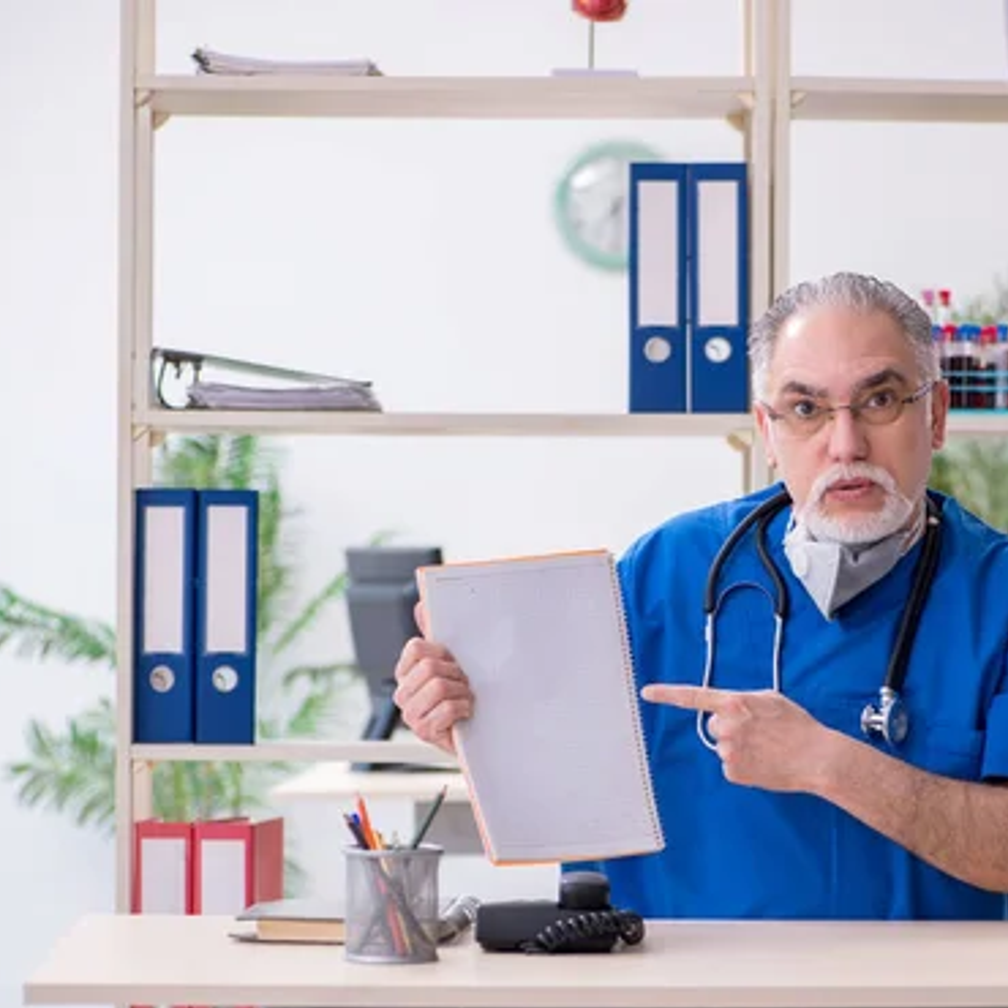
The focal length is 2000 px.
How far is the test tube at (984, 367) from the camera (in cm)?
319.3
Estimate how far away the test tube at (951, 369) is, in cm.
320.5
